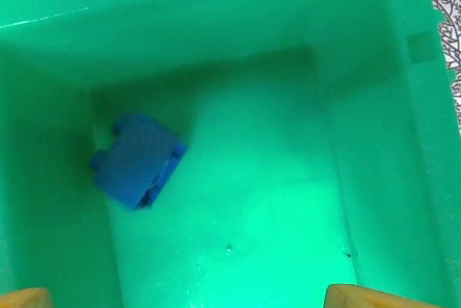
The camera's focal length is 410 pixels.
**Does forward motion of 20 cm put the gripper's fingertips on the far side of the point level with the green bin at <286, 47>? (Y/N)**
Y

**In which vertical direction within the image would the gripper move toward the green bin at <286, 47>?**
up

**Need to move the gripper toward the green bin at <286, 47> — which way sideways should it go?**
right

